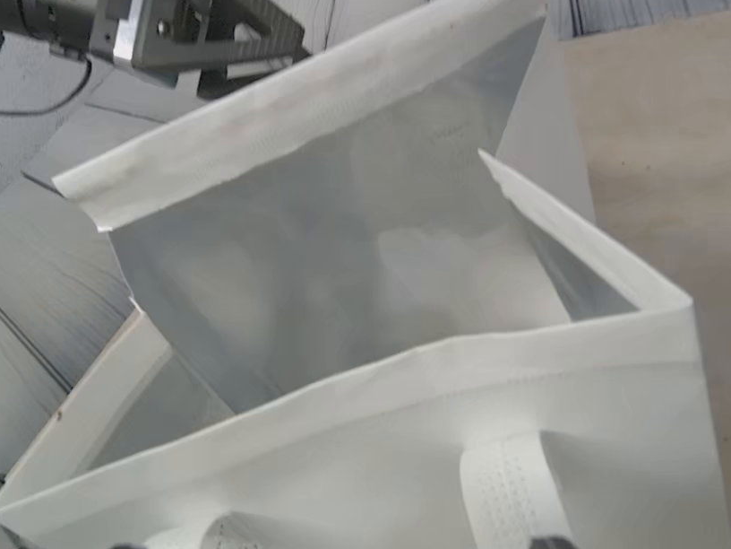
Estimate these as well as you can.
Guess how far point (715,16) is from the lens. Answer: Roughly 549 millimeters.
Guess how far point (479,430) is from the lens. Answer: Roughly 169 millimeters.
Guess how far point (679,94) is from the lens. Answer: Roughly 519 millimeters.
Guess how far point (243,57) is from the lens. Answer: Roughly 304 millimeters.
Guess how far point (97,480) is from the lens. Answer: Roughly 189 millimeters.
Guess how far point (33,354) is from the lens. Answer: Roughly 709 millimeters.
